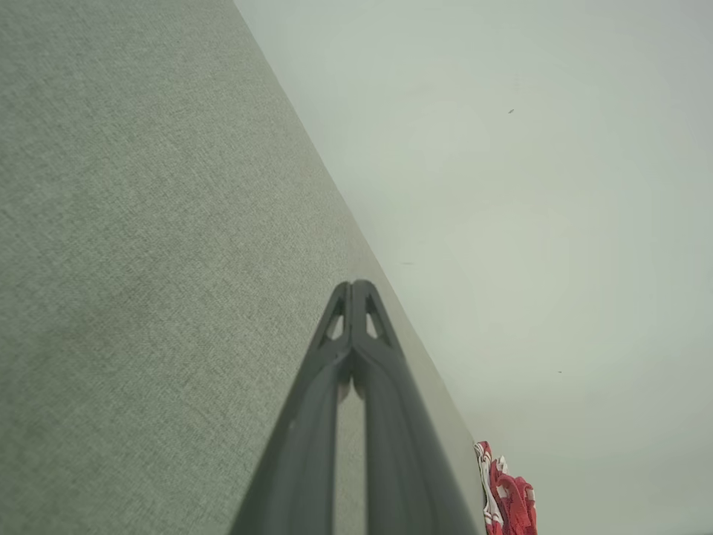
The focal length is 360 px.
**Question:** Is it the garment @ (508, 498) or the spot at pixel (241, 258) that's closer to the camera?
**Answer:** Looks like the spot at pixel (241, 258).

